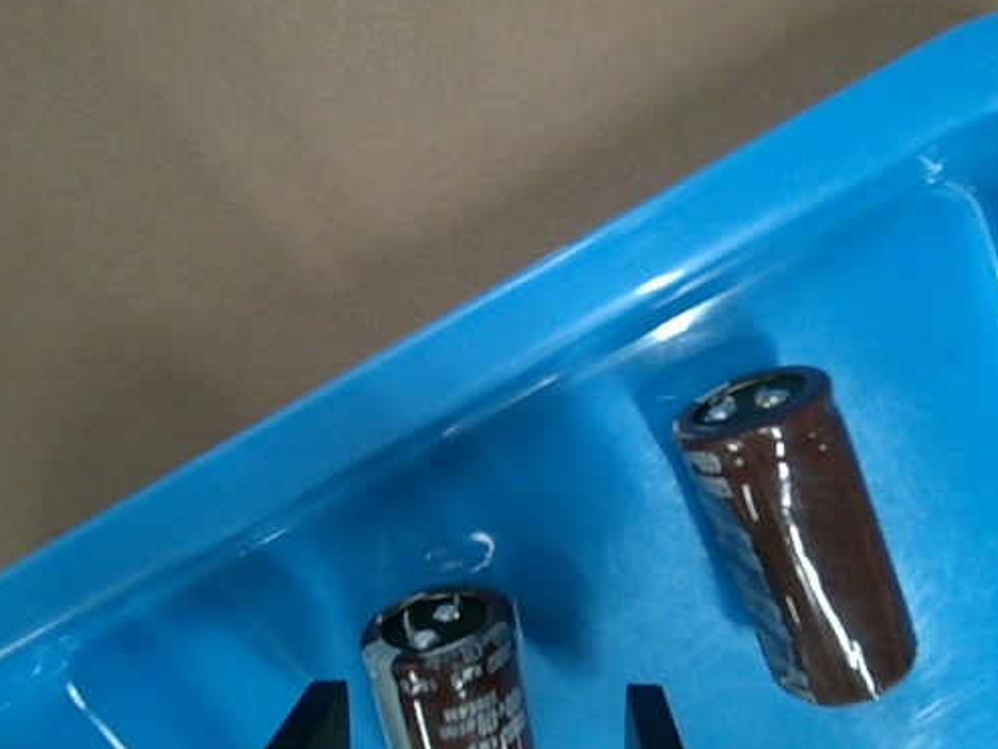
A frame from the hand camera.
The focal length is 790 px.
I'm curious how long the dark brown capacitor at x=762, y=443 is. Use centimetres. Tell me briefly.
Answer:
Roughly 6.6 cm at its longest.
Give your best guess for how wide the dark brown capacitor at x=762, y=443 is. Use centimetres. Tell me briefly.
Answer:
2.8 cm, roughly.
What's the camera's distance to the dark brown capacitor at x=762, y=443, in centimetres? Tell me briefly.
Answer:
Approximately 13.4 cm.
